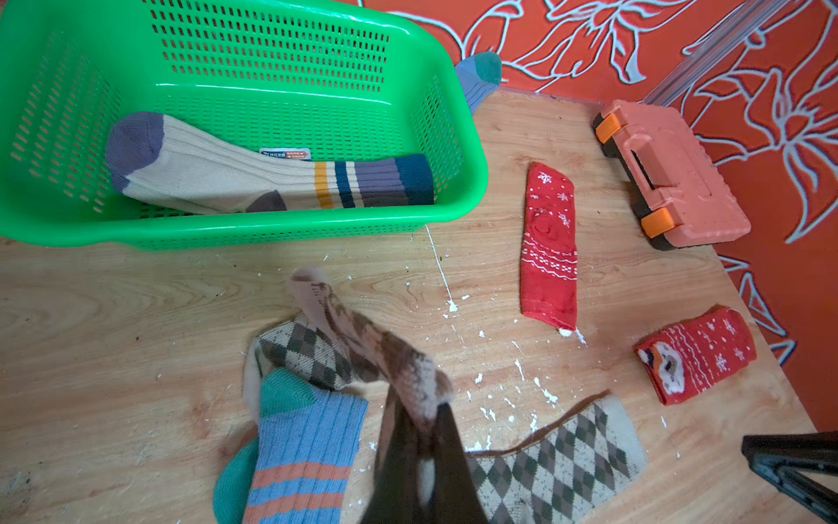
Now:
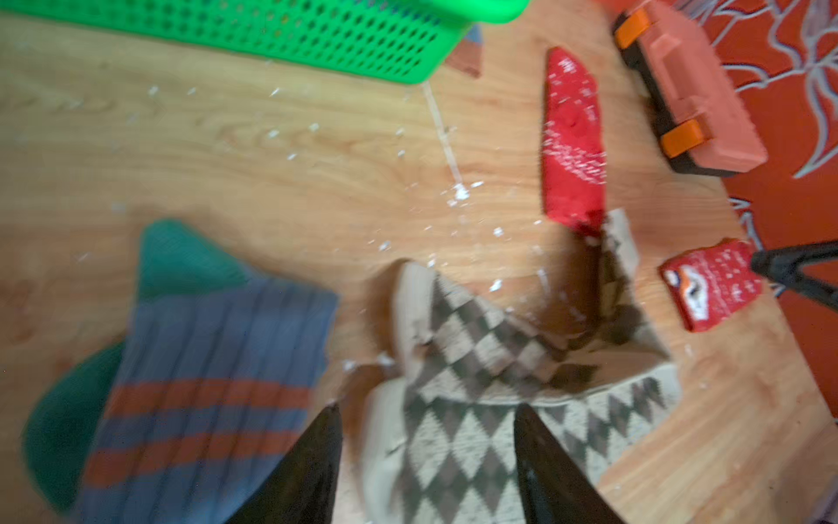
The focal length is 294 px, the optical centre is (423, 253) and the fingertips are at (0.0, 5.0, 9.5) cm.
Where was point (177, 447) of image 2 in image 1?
[280, 501]
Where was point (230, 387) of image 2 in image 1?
[307, 468]
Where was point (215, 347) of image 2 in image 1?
[300, 444]
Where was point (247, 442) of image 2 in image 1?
[315, 499]
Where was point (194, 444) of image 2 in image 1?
[289, 499]
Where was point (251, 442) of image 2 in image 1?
[317, 499]
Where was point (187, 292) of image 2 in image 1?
[286, 411]
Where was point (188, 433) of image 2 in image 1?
[285, 493]
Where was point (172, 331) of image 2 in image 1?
[280, 436]
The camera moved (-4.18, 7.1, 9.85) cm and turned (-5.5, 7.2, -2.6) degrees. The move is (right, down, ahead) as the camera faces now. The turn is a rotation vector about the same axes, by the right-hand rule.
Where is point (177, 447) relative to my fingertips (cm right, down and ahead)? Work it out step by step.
In image 1: (280, 501)
Lens distortion: small
Corrected for the turn = (280, 501) rotated by (5.5, -7.2, 2.6) degrees = (233, 464)
Shift in x = 233 − 177 = 56 px
Pixels from centre = 233 − 423 = -190 px
Depth = (focal length × move right − pixels from centre × move ahead) / shift = (294 × (-4.18) − (-190) × 9.85) / 56 = (-1228.92 − (-1871.5)) / 56 = 642.58 / 56 = 11.5 cm
Right of the camera ≈ -9.7 cm
Down from the camera ≈ 7.2 cm
From the fingertips = (right, down, depth) − fingertips = (-9.7, 7.2, 11.5) − (0.0, 5.0, 9.5) = (-9.7, 2.2, 2.0) cm
Between the fingers? no
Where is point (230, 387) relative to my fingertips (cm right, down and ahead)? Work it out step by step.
In image 1: (307, 468)
Lens distortion: small, but non-square pixels can throw off triangulation
Depth ≈ 12.7 cm
Right of the camera ≈ -8.4 cm
Down from the camera ≈ 5.4 cm
From the fingertips = (right, down, depth) − fingertips = (-8.4, 5.4, 12.7) − (0.0, 5.0, 9.5) = (-8.4, 0.4, 3.2) cm
Between the fingers? no
